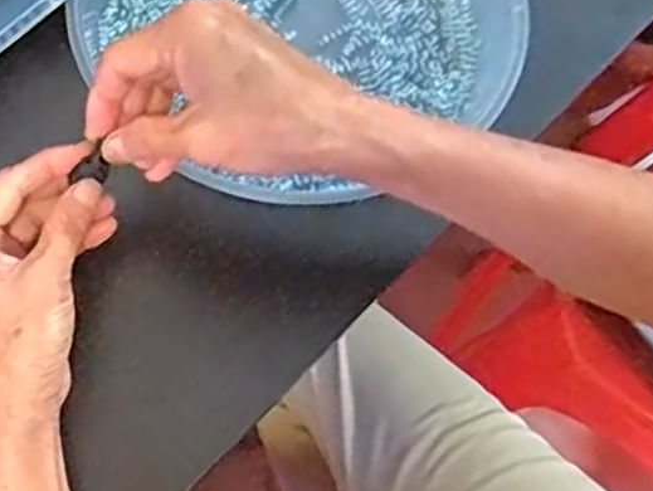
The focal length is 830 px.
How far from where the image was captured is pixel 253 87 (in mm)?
323

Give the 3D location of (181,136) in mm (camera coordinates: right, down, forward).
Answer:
(-59, -44, 331)

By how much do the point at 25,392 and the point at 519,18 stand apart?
0.31m

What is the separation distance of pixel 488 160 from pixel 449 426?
1.003ft

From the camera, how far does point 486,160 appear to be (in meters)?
0.35

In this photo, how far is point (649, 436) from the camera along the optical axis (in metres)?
0.74

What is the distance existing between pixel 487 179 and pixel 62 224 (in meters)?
0.18

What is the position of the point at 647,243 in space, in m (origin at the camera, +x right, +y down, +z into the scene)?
(0.125, -0.001, 0.364)

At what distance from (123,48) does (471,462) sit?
38.7 centimetres

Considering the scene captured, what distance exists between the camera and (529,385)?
77.8 cm

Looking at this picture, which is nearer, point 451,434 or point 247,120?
point 247,120

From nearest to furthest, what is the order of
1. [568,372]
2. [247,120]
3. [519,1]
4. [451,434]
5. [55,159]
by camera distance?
[247,120] → [55,159] → [519,1] → [451,434] → [568,372]

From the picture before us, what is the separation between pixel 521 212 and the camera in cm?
35.9

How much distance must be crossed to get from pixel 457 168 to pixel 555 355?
44.8cm

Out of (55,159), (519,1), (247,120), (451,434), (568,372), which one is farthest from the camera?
(568,372)

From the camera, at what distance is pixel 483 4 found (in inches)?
18.92

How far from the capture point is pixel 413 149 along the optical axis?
1.100 ft

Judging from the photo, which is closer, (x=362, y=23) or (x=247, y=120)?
(x=247, y=120)

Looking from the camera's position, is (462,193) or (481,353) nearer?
(462,193)

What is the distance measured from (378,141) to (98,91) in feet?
0.40

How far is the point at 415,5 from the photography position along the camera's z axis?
0.49 metres

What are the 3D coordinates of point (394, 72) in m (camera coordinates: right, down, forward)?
(0.034, -0.094, 0.464)

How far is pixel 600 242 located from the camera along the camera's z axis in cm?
36.6
